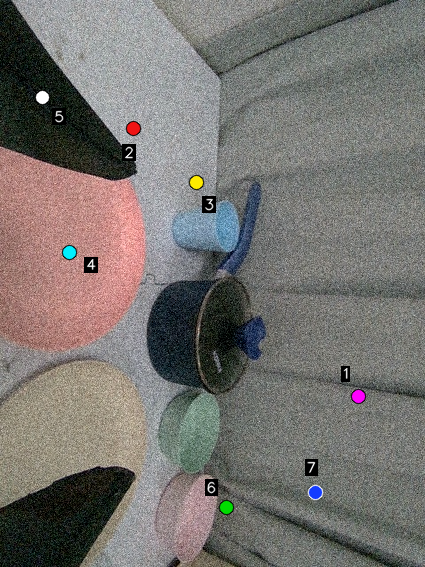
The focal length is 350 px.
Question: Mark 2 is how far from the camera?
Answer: Approx. 47.9 centimetres.

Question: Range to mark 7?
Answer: Approx. 52.6 centimetres.

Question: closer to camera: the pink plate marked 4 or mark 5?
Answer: Mark 5.

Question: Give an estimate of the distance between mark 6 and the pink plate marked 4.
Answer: Approx. 50.2 centimetres.

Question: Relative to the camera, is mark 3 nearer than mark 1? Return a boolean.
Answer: False

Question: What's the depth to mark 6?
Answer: Approx. 59.9 centimetres.

